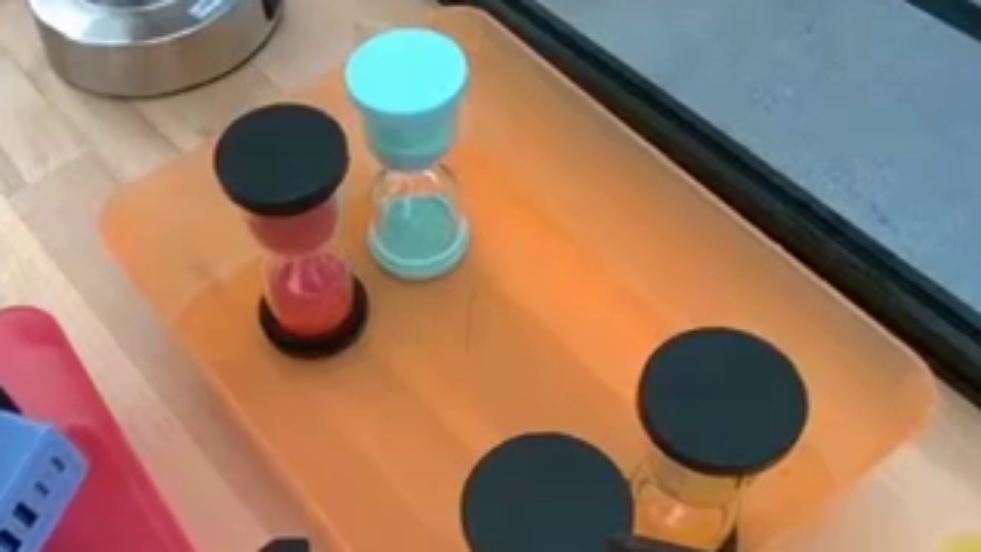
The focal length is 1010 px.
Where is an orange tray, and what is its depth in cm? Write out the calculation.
Pixel: (615, 260)
Edges: (296, 492), (683, 176)
Size in pixels = √((683 - 296)² + (492 - 176)²) = 500 px
Actual size ≈ 21.1 cm
Depth = focal length · actual size / size in pixels = 1010 · 21.1 / 500 = 42.6 cm
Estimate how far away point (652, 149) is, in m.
0.421
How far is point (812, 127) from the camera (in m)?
1.540
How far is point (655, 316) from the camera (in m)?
0.417
